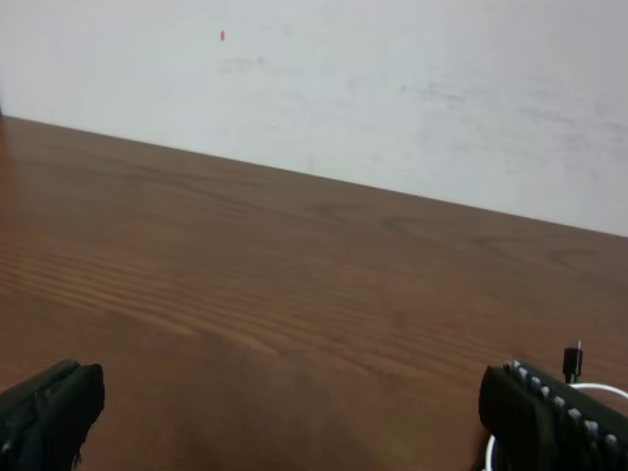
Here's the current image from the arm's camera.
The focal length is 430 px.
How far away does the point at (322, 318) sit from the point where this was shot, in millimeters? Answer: 363 millimeters, roughly.
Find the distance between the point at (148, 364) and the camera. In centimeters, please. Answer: 29.3 centimeters, roughly.
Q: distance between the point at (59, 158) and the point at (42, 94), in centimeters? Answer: Roughly 14.9 centimeters.
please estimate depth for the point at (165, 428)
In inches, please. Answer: It's roughly 10.0 inches from the lens.
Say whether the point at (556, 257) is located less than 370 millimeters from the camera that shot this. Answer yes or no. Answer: No.
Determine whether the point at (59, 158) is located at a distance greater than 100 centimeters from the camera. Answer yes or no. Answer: No.
